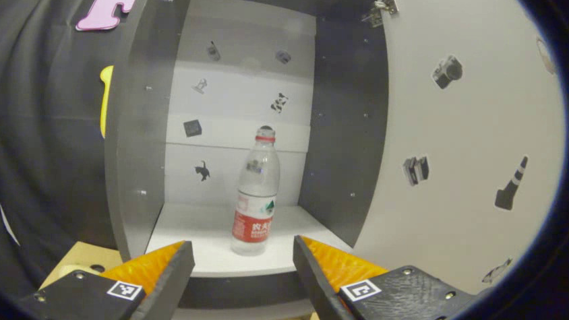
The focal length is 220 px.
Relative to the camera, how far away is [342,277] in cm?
10.0

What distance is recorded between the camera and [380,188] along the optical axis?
0.32 m

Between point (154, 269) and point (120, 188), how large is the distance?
0.421ft

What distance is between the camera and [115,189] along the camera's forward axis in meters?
0.17

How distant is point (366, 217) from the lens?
0.34 m

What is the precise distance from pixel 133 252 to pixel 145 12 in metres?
0.33

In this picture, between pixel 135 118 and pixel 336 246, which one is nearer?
pixel 135 118

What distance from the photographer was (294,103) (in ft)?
1.75

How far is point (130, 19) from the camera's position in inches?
4.98

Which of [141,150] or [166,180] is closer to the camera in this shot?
[141,150]

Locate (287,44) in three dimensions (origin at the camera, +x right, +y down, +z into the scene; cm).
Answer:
(2.1, -34.9, 50.3)

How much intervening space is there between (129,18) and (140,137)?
0.568 feet

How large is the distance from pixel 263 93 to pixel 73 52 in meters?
0.68

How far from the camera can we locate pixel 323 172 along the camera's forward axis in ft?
1.61

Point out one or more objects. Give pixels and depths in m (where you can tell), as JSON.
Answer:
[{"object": "cabinet door", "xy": [460, 118]}, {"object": "bottle", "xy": [256, 195], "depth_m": 0.306}]

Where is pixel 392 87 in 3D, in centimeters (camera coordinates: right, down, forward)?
(18.1, -12.3, 30.0)

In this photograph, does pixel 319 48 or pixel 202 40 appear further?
pixel 319 48

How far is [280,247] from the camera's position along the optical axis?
14.71 inches
